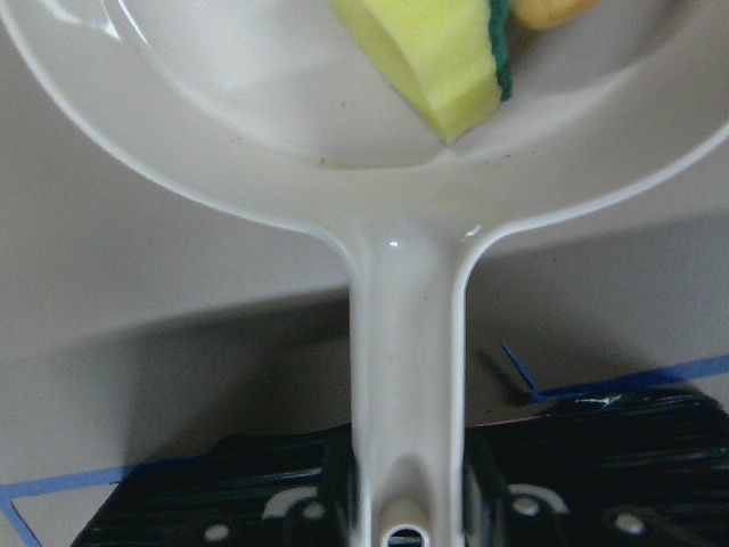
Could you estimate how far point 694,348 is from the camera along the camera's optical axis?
0.767 feet

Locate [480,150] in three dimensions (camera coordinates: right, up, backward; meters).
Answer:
(0.043, 0.047, -0.198)

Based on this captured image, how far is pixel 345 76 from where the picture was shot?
19.6 centimetres

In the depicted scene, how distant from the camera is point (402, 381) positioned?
145mm

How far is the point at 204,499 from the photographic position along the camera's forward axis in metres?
0.24

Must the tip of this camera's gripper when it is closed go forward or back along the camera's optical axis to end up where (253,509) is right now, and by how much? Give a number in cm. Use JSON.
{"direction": "forward", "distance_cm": 6.4}

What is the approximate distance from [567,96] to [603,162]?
3.7 centimetres

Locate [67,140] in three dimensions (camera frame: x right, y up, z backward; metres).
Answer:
(-0.120, 0.054, -0.213)

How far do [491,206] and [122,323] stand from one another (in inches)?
6.92

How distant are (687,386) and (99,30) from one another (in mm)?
275

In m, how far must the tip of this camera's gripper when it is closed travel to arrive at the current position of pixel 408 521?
0.02

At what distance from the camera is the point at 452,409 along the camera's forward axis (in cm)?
14.5

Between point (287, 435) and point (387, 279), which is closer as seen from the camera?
point (387, 279)

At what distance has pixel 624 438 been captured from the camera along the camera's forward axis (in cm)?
21.7

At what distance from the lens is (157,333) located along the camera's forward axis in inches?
9.66

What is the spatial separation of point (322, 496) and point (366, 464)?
0.03 meters

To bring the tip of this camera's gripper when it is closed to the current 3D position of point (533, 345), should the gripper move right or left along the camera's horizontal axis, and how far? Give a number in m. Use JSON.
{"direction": "right", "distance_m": 0.063}

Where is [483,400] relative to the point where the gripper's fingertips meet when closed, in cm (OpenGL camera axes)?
(4.3, -0.1, -8.9)

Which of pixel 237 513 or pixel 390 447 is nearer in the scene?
pixel 390 447

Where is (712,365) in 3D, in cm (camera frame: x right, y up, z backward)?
(15.5, -4.0, -23.6)

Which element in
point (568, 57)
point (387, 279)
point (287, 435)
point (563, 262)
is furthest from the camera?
point (287, 435)

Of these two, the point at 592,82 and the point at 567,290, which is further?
the point at 567,290

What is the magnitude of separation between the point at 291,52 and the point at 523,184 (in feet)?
0.32

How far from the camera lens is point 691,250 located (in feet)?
0.71

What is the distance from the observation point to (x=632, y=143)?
6.79 inches

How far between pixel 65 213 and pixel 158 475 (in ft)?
0.45

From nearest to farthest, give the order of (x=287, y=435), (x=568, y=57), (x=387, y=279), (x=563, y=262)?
(x=387, y=279)
(x=568, y=57)
(x=563, y=262)
(x=287, y=435)
